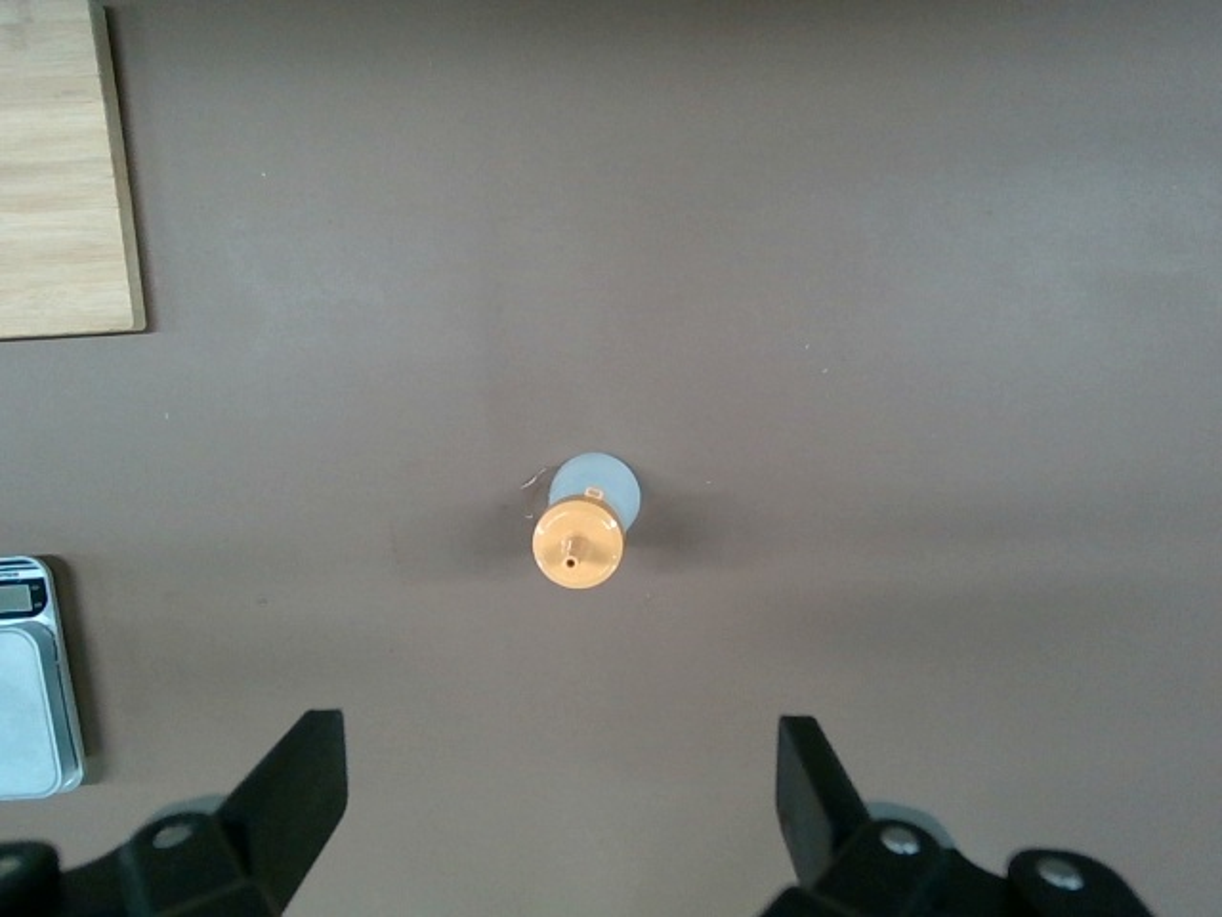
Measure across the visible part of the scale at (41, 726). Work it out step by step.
Physical size: about 19.1 cm
Edge pixels: (42, 564), (42, 797)
Size in pixels = 797 - 564 = 233 px
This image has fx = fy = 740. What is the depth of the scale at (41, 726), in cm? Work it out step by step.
Depth = focal length * physical size / size in pixels = 740 * 19.1 / 233 = 60.7 cm
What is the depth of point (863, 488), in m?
0.58
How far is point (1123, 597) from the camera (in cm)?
58.5
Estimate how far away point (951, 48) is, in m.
0.54
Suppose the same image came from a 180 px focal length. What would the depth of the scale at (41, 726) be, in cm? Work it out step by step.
Depth = focal length * physical size / size in pixels = 180 * 19.1 / 233 = 14.8 cm
